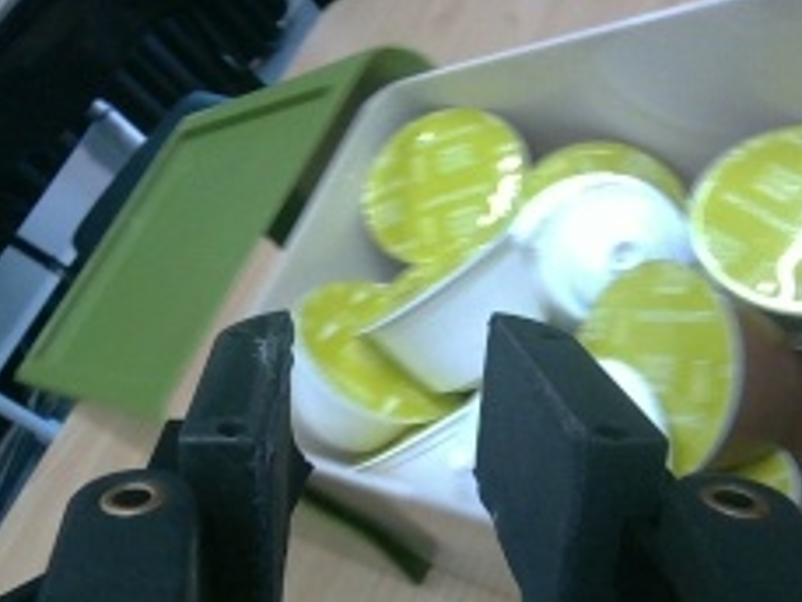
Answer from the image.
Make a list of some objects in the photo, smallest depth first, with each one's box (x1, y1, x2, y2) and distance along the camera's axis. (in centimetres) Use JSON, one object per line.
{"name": "green plastic lid", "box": [578, 262, 742, 476], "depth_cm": 16.5}
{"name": "green plastic lid", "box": [294, 280, 462, 424], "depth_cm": 21.9}
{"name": "green plastic lid", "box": [522, 140, 686, 206], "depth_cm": 22.2}
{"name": "green plastic lid", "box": [364, 108, 529, 262], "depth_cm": 24.0}
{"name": "green plastic lid", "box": [18, 49, 427, 420], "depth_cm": 27.3}

